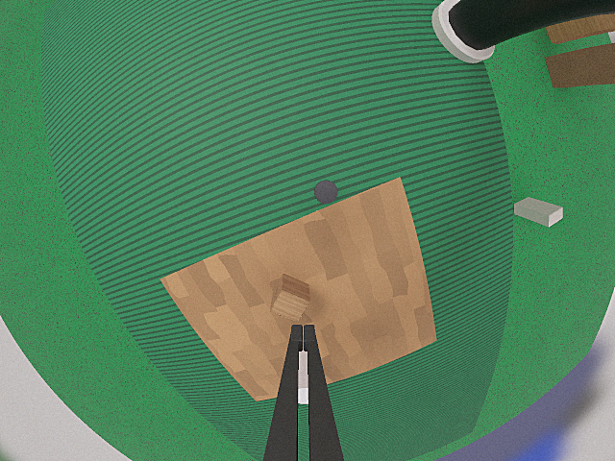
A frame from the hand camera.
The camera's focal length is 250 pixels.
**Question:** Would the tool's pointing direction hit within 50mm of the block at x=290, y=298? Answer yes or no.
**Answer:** Yes

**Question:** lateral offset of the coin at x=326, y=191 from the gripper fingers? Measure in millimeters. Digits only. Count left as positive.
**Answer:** -24

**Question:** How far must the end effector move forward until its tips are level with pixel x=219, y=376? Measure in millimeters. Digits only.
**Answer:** 105

